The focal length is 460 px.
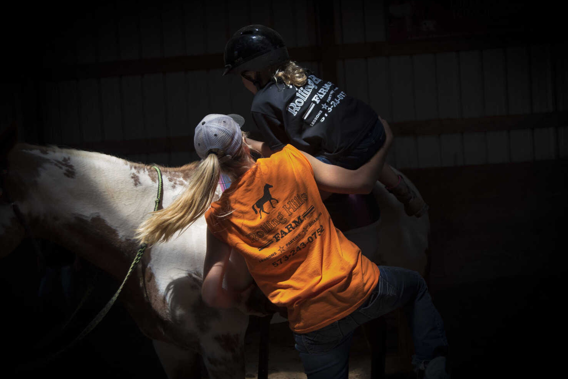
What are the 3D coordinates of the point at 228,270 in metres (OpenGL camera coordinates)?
(-0.21, -0.31, -1.77)

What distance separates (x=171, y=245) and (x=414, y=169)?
420cm

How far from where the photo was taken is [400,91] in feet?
18.8

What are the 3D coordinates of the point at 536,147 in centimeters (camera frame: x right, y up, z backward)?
(306, 51, -565)

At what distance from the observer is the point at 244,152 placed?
5.29 feet

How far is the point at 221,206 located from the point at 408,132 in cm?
459

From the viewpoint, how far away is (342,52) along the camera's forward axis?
5.69 m

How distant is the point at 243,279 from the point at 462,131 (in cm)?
463

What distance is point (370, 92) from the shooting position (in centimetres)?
573

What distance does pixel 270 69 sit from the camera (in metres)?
2.08

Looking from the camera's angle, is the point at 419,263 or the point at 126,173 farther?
the point at 419,263

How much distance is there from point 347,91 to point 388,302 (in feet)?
14.6

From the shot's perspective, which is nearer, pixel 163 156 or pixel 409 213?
pixel 409 213

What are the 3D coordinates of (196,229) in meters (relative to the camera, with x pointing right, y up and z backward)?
(-0.40, -0.18, -2.10)

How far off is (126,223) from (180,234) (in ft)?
0.98

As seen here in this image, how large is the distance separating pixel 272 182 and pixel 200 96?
15.3 ft

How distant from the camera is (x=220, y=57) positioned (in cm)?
579

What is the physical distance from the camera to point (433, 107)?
18.8ft

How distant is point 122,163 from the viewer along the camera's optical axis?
6.99 ft

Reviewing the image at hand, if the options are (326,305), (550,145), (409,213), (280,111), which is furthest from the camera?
(550,145)

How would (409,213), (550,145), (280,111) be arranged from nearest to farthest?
(280,111)
(409,213)
(550,145)

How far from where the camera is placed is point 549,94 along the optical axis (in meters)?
5.62
